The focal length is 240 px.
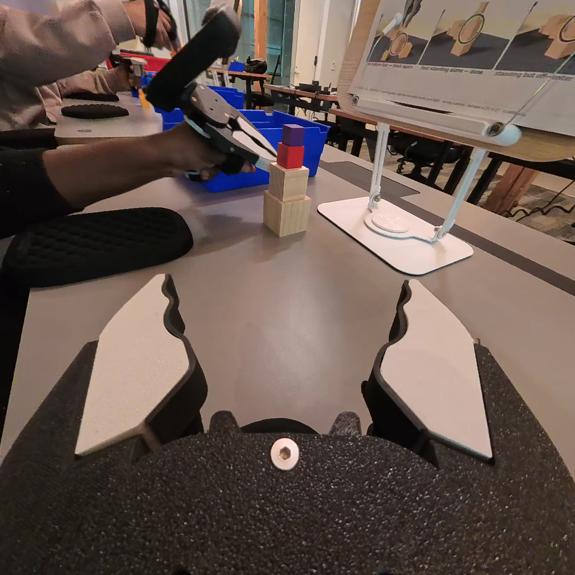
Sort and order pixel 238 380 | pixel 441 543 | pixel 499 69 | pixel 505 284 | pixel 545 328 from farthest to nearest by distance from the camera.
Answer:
pixel 505 284 → pixel 545 328 → pixel 499 69 → pixel 238 380 → pixel 441 543

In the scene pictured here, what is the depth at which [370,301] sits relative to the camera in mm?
272

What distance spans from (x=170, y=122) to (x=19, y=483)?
634mm

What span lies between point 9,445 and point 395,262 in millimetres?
386

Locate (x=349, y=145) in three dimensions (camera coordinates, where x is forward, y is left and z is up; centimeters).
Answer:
(399.2, -102.3, 234.2)

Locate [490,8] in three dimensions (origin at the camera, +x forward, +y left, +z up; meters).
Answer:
(0.231, -0.195, 0.267)

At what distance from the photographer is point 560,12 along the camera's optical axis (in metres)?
0.198

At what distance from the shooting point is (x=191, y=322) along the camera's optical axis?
0.742 feet

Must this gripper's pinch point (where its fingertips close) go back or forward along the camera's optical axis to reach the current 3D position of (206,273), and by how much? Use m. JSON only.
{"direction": "forward", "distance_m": 0.137}

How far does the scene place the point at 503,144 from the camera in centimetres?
23.3

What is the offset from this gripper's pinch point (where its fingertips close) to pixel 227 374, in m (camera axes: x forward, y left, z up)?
(0.049, 0.048, -0.079)

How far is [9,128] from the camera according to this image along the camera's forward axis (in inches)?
29.26

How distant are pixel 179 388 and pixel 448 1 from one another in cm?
43.2

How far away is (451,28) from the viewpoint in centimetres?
25.7

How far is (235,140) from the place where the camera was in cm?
29.8

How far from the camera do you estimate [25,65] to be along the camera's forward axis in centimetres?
60.2

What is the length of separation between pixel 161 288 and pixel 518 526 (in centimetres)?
12.2

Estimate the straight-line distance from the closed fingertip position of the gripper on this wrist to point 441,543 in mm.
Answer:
119

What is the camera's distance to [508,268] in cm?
35.1

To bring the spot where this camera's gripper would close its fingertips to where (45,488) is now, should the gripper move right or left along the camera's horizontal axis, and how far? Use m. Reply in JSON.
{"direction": "left", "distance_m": 0.048}

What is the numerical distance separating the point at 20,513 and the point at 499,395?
4.30 inches

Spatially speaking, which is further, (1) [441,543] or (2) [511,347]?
(2) [511,347]

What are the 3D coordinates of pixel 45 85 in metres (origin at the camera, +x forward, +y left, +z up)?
(0.669, 0.672, 0.561)

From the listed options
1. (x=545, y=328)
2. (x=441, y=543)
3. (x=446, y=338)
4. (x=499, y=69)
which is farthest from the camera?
(x=545, y=328)

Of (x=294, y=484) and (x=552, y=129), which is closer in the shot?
(x=294, y=484)

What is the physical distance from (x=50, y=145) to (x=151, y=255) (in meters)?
0.846
